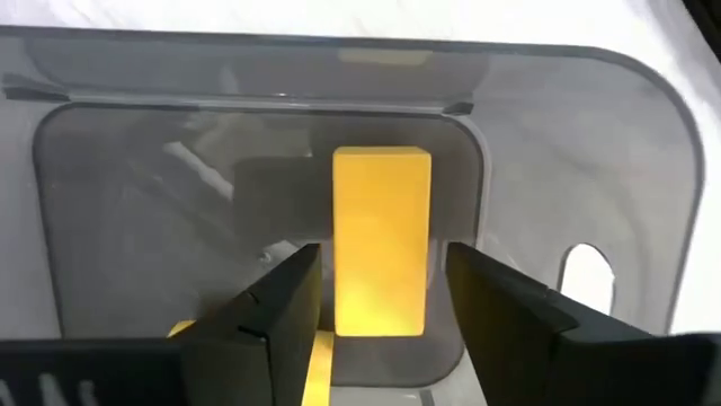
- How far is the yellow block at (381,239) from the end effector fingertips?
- 0.3 inches
